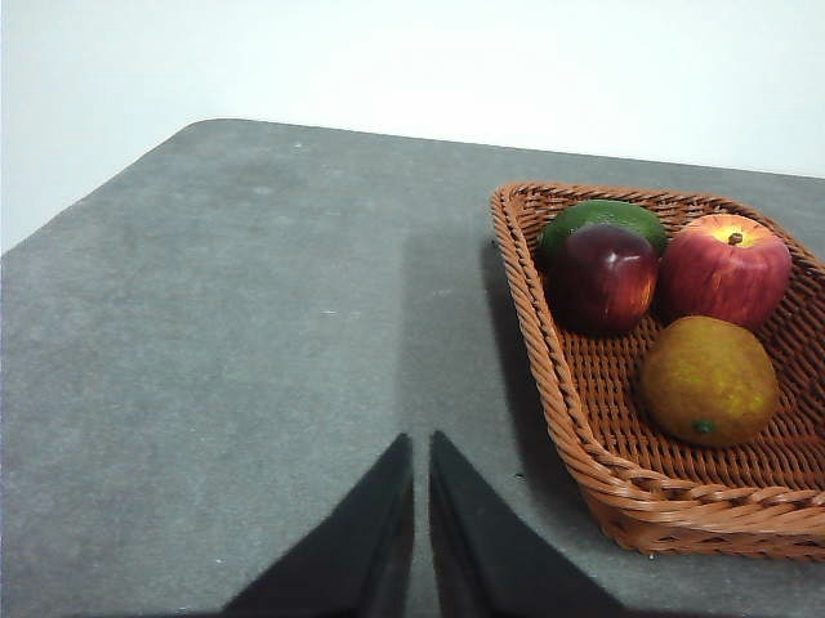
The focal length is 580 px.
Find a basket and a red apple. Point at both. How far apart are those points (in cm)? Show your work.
Basket: at (660, 495), depth ~ 19.8 cm
Red apple: at (602, 269), depth ~ 33.5 cm
Difference across the image ~ 8.8 cm
Depth difference = 33.5 - 19.8 = 13.7 cm
Straight-line distance = sqrt(difference across the image**2 + depth difference**2) = sqrt(8.8**2 + 13.7**2) = 16.3 cm
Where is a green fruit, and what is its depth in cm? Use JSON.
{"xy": [628, 215], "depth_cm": 38.9}
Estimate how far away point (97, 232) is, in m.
0.437
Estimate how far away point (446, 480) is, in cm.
9.9
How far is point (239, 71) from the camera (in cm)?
67.4
